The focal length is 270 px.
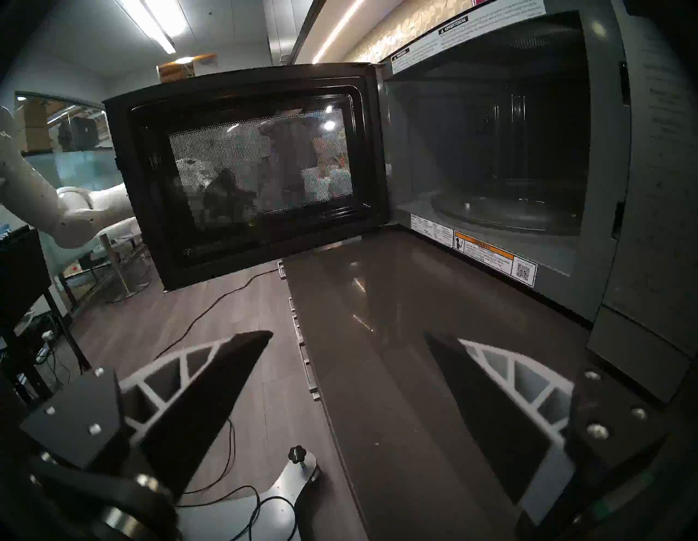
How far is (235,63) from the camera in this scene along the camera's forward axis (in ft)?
12.282

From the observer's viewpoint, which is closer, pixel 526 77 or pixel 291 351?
pixel 526 77

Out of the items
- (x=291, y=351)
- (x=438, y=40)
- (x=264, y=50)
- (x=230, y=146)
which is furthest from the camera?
(x=264, y=50)

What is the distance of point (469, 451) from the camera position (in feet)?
0.482

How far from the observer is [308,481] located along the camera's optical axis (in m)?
0.786

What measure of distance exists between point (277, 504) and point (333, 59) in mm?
2036

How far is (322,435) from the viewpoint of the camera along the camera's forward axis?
1.004 m

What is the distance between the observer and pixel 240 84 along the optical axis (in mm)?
351

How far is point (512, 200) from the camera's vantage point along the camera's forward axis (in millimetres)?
418

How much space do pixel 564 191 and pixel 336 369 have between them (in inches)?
19.78

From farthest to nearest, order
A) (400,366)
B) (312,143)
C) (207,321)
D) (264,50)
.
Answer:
(264,50)
(207,321)
(312,143)
(400,366)

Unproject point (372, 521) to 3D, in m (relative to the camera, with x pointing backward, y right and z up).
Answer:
(-0.120, 0.015, -0.140)

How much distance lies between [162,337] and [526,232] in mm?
2198

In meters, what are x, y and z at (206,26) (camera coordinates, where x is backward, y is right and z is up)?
(-3.013, -1.945, 3.323)

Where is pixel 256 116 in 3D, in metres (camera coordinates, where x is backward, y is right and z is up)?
(-0.383, -0.135, 0.224)

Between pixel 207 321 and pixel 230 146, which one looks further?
pixel 207 321

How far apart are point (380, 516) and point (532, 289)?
0.842ft

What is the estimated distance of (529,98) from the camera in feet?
1.601

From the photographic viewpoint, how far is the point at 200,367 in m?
0.078

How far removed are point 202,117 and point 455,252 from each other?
423 mm

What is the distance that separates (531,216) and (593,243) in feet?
0.529

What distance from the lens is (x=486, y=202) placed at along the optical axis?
1.376 feet

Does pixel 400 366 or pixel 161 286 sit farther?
pixel 161 286
